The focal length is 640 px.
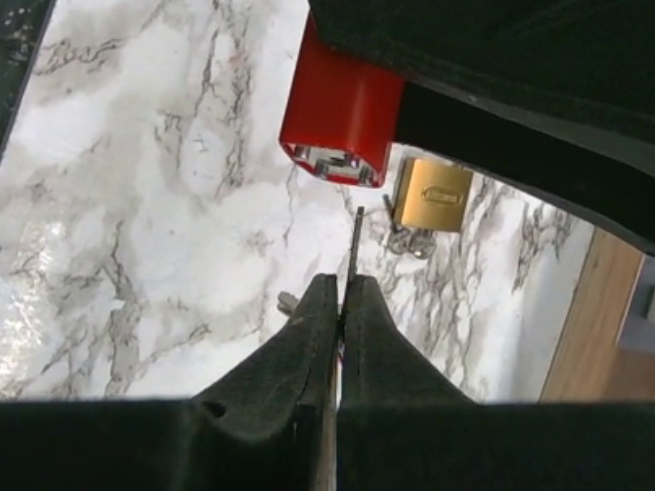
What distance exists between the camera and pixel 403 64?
0.110 metres

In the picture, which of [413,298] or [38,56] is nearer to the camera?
[38,56]

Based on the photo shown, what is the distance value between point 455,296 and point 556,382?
6.30 inches

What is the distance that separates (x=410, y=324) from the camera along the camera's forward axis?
46.1cm

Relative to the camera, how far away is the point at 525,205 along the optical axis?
1.631 feet

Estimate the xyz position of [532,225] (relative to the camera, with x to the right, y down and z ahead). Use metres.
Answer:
(0.166, -0.016, 0.506)

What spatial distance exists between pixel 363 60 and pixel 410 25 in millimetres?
12

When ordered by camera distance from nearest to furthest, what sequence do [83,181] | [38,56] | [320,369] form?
[320,369]
[38,56]
[83,181]

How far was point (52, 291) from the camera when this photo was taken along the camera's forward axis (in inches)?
12.90

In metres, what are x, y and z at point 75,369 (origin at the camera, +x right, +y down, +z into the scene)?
(-0.130, 0.064, 0.344)

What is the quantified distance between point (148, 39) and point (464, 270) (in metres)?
0.276

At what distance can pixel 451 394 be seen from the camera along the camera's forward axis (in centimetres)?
7.9

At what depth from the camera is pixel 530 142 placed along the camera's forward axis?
5.32 inches

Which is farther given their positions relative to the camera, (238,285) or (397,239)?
(397,239)

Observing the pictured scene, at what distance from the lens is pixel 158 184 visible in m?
0.341

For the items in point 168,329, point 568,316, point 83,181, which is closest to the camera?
point 83,181

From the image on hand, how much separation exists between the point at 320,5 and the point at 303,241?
28.3cm

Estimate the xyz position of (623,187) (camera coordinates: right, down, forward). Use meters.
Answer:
(0.061, -0.012, 0.128)

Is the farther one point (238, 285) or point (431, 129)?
point (238, 285)

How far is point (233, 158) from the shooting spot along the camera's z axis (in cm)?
36.0

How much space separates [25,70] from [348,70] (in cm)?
23.4

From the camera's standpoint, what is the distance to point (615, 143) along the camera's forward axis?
94 mm

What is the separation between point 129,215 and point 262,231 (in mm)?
77
